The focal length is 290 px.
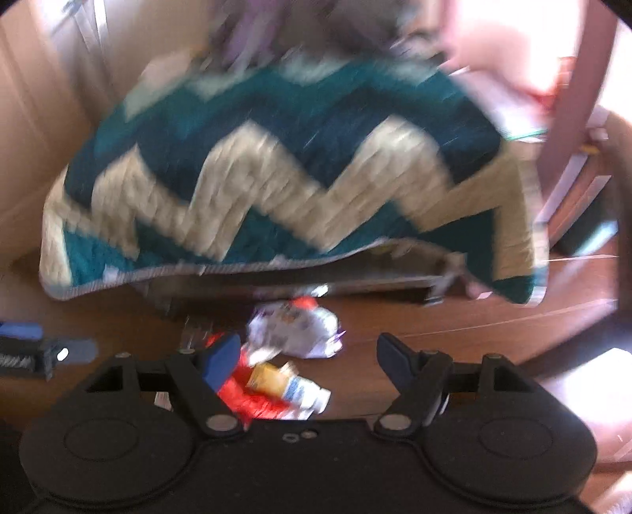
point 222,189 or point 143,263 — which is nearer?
point 222,189

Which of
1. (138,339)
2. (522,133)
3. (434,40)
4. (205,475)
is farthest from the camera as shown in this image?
(138,339)

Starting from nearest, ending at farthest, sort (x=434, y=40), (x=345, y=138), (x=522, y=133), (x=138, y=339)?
1. (x=345, y=138)
2. (x=434, y=40)
3. (x=522, y=133)
4. (x=138, y=339)

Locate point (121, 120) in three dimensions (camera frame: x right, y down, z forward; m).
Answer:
(-0.295, -0.228, 0.342)

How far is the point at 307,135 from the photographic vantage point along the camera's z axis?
9.99 inches

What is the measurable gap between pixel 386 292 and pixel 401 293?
30 millimetres

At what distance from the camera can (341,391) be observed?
0.484 meters

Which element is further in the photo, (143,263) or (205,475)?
(143,263)

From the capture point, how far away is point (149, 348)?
1.796 feet

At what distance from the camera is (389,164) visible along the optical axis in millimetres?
258

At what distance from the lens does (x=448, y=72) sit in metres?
0.344

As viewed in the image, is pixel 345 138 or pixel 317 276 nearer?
pixel 345 138

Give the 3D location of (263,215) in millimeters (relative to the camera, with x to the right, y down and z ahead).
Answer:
(-51, -56, 307)

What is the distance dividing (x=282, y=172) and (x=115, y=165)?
200 millimetres

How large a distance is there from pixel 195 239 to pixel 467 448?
0.339 m

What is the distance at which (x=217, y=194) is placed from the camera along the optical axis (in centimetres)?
28.0

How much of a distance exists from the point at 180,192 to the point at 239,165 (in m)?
0.072

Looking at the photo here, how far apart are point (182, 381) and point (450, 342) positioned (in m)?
0.543

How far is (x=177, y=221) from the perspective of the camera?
11.96 inches

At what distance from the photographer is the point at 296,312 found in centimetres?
50.2

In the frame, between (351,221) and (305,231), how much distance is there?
0.173 ft

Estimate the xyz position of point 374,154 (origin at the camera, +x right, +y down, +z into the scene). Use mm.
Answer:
(58, -105, 251)

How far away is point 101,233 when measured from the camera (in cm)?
32.5
